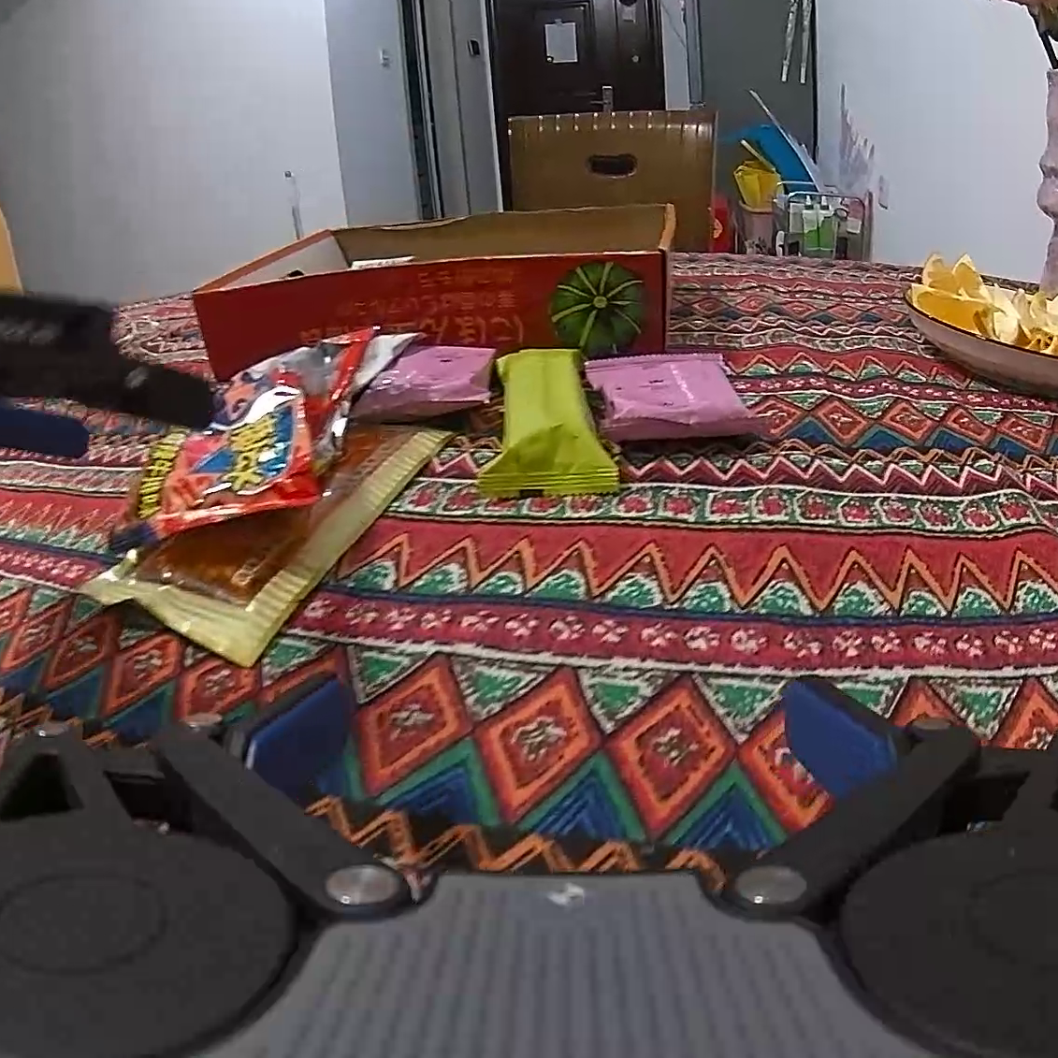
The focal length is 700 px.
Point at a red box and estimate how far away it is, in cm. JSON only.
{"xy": [555, 279], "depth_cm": 38.4}
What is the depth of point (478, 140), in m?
4.132
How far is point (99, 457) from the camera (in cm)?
36.8
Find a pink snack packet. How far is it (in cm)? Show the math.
Position in the image: (435, 380)
Endpoints: (370, 383), (489, 383)
Apparent span = 489 − 370 = 119 px
Physical span ≈ 6.4 cm
Depth = focal length × physical span / apparent span = 700 × 6.4 / 119 = 37.6 cm
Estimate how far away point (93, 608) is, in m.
0.236
